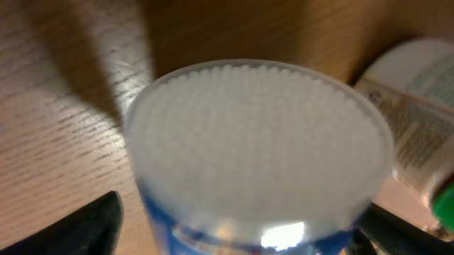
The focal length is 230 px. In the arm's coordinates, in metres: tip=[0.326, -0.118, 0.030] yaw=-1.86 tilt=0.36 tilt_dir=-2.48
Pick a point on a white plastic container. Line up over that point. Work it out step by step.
White plastic container: pixel (406, 82)
Going straight down, the gripper lands at: (203, 146)
Error right in the picture ≈ 0.089 m
Error up in the picture ≈ 0.040 m
Picture right, in the arm's axes = (cos(yaw), sin(yaw)) = (cos(-1.86), sin(-1.86)) = (-0.285, -0.958)
Picture up, in the arm's axes = (-sin(yaw), cos(yaw)) = (0.958, -0.285)
Move = error right · picture right + error up · picture up = 0.089 · (-0.285, -0.958) + 0.040 · (0.958, -0.285) = (0.013, -0.097) m
Goal = tip + move = (0.326, -0.118) + (0.013, -0.097) = (0.339, -0.215) m
Distance to move = √(0.013² + (-0.097)²) = 0.098 m
Lined up before moving (within 0.02 m)? 0.098 ≥ 0.02, so no
